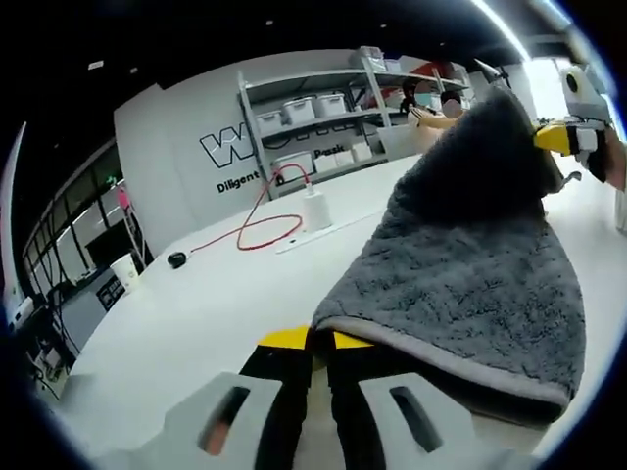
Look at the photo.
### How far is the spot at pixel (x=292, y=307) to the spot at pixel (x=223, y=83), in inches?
81.3 inches

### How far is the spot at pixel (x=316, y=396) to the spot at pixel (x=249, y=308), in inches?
4.5 inches

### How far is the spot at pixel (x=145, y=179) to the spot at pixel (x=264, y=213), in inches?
65.0 inches

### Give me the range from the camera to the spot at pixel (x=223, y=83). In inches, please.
54.2 inches

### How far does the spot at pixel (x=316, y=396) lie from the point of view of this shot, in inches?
3.5 inches

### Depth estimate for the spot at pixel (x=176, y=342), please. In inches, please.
5.5 inches

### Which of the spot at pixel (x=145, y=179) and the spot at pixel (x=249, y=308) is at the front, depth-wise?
The spot at pixel (x=249, y=308)

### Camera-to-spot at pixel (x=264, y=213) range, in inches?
24.4 inches

